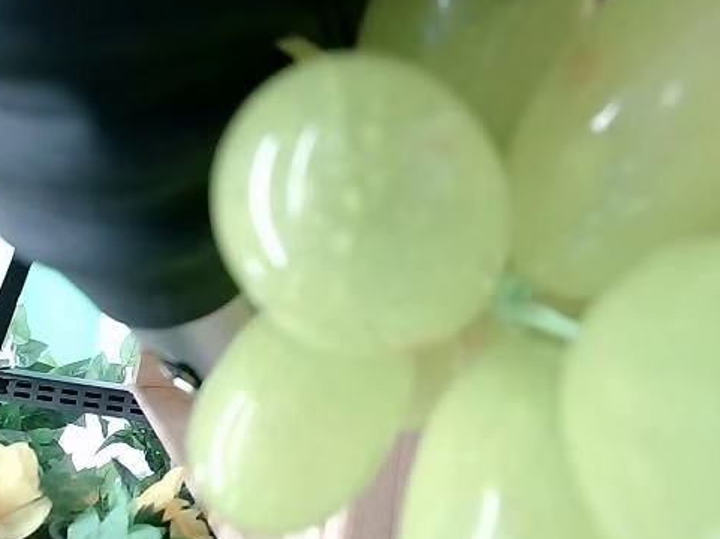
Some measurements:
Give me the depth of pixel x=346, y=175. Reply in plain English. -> Estimated at 0.052 m.
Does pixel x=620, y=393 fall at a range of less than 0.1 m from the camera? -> Yes.
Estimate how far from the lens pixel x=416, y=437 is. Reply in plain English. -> I'd estimate 0.075 m.
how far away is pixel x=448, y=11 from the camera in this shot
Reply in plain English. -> About 0.060 m.
